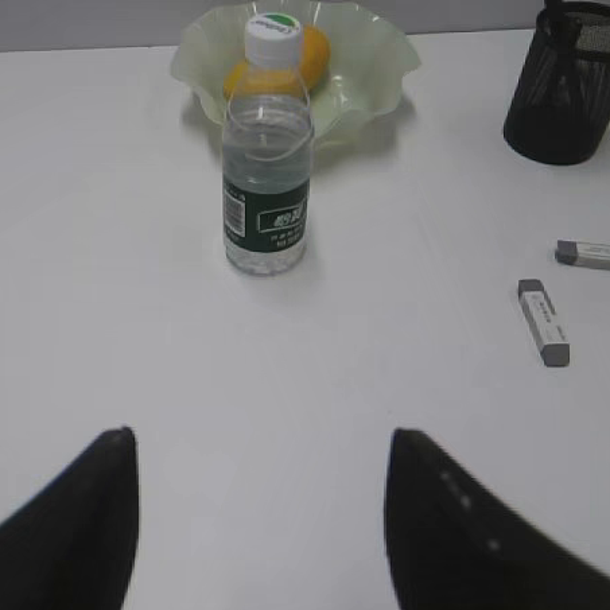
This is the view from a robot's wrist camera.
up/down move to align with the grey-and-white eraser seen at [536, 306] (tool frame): down by 0.088m
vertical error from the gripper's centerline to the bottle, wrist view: up by 0.022m
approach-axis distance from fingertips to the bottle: 0.307m
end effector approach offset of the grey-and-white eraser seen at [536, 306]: 0.314m
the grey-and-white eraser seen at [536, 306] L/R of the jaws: right
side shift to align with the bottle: right by 0.008m
